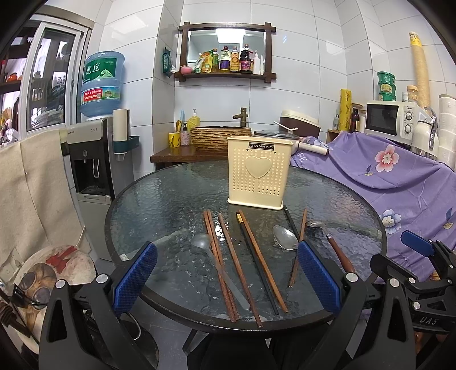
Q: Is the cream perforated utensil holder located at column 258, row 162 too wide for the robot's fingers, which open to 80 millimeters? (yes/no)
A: yes
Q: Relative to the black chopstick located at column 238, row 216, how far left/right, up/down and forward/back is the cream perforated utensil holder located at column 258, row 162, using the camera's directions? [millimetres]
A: 44 millimeters right, 112 millimeters up and 7 millimeters forward
